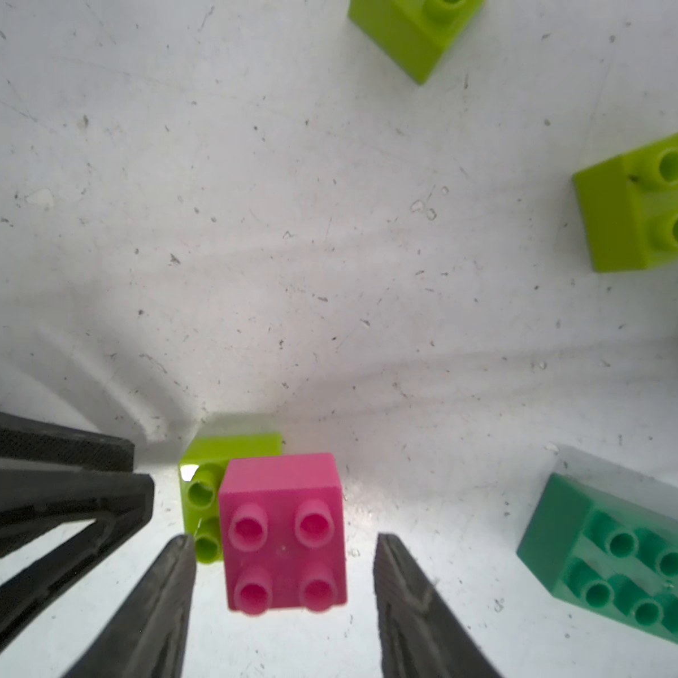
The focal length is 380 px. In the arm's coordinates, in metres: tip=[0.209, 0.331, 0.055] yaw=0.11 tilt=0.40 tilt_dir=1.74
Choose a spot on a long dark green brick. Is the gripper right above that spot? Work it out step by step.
Long dark green brick: pixel (650, 568)
Where the gripper would land: (291, 554)
Offset right in the image ≈ 0.106 m
Offset up in the image ≈ -0.014 m
Image right, in the arm's axes = (cos(yaw), sin(yaw)) = (cos(0.11), sin(0.11)) = (0.994, 0.110)
Image up, in the arm's axes = (-sin(yaw), cos(yaw)) = (-0.110, 0.994)
Move = offset right × image right + offset up × image up = 0.106 × (0.994, 0.110) + (-0.014) × (-0.110, 0.994) = (0.107, -0.002) m
Goal = tip + move = (0.209, 0.331) + (0.107, -0.002) = (0.316, 0.329) m
Length of the move = √(0.107² + (-0.002)²) = 0.107 m
Lined up (within 0.02 m)? 0.107 ≥ 0.02, so no
